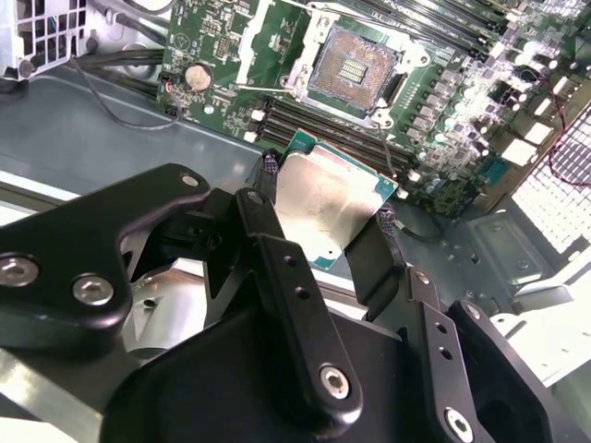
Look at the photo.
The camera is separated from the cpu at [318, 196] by 15 centimetres.
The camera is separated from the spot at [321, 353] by 7 centimetres.
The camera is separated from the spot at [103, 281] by 7 centimetres.
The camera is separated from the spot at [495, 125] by 31 centimetres.
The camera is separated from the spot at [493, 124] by 31 centimetres.
